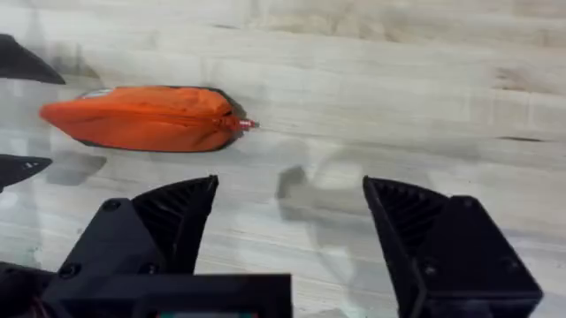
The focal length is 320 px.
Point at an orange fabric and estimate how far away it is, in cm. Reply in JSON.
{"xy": [154, 118], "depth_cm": 37.4}
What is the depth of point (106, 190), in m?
0.461
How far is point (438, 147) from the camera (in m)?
0.407
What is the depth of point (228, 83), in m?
0.440
